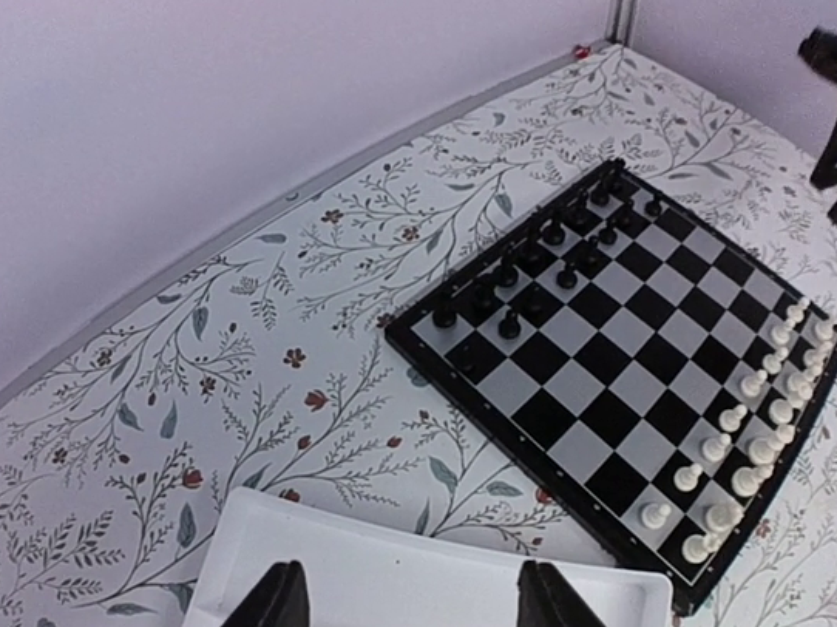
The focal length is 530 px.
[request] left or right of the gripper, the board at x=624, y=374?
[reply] right
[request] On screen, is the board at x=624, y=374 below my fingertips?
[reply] no
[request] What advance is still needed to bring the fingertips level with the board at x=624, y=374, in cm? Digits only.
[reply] 22.9
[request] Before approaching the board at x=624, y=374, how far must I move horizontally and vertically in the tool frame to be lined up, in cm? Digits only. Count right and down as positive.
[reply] (14.5, 9.2)
